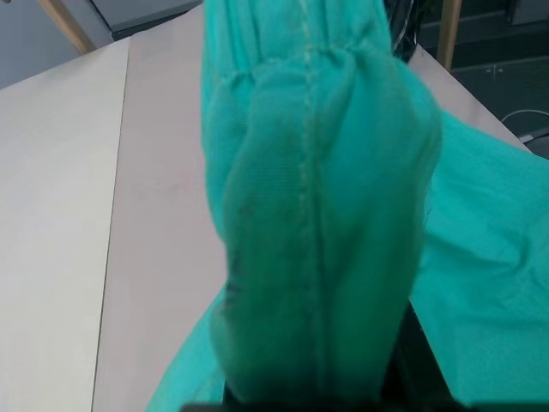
Camera-to-bunched fabric at pixel [317, 215] range?
Answer:
72 millimeters.
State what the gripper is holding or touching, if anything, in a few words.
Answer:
A piece of green-blue cloth
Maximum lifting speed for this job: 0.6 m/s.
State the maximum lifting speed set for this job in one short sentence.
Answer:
The maximum lifting speed is 0.6 m/s.
Which is further off, pixel [270, 196] or pixel [145, 146]?
Answer:
Pixel [145, 146].
Which lies at a shorter distance from the camera: pixel [67, 315] or pixel [535, 269]?
Answer:
Pixel [535, 269].
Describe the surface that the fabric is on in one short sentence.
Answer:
It is on a flat, pale tabletop with a seam running along it.
At what distance from the camera does pixel [126, 215] appear?
Answer:
351 millimeters.
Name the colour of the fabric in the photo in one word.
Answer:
Teal
